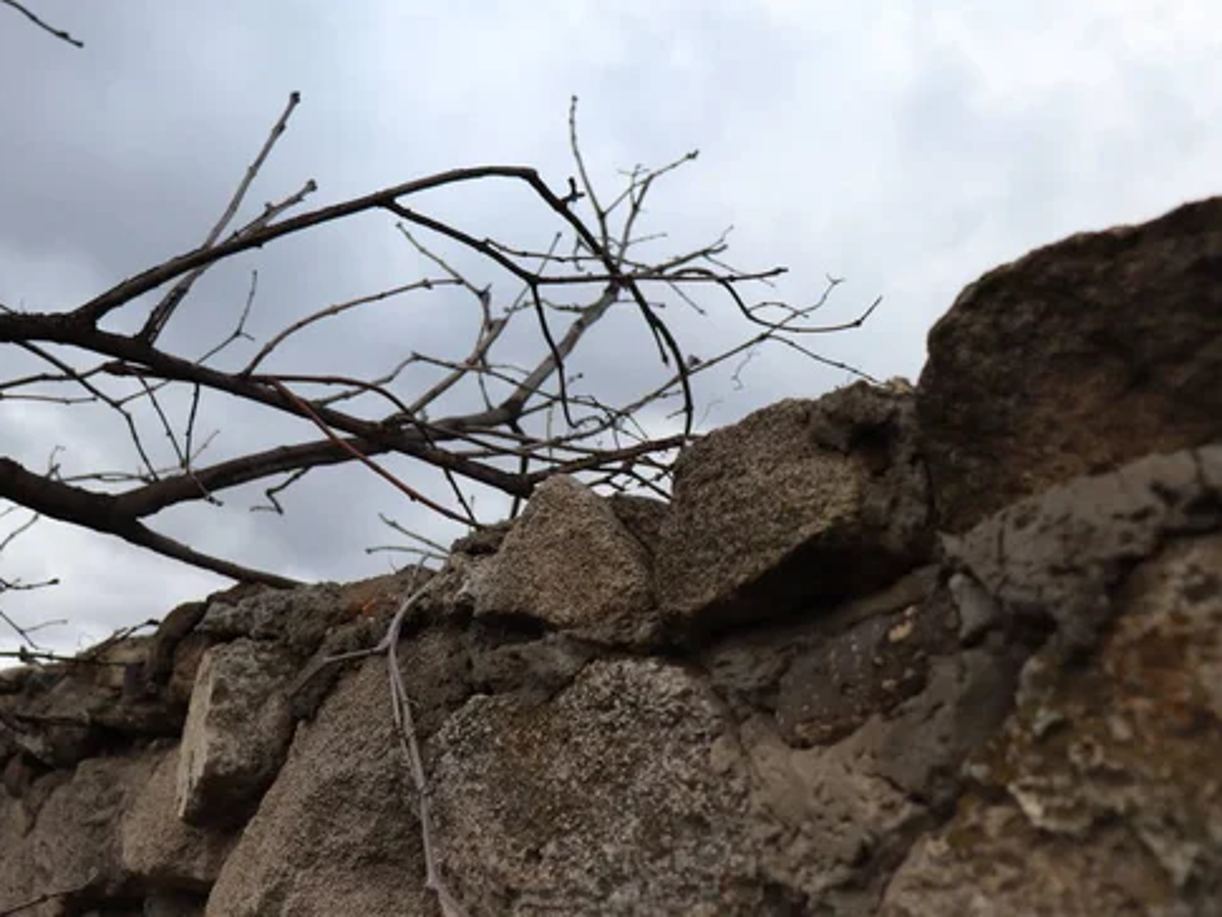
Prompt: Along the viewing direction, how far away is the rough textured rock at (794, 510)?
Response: The rough textured rock at (794, 510) sits about 1.748 metres away.

